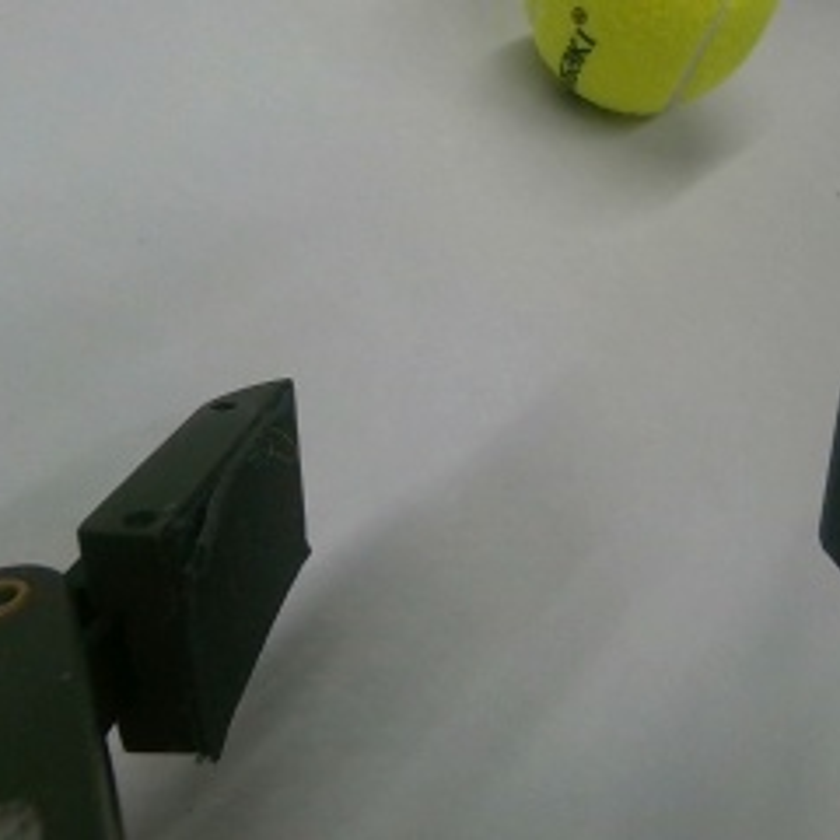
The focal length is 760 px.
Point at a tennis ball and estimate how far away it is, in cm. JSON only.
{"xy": [638, 54], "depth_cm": 18.1}
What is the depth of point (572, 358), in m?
0.165
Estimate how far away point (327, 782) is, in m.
0.112
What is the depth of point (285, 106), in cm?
18.2
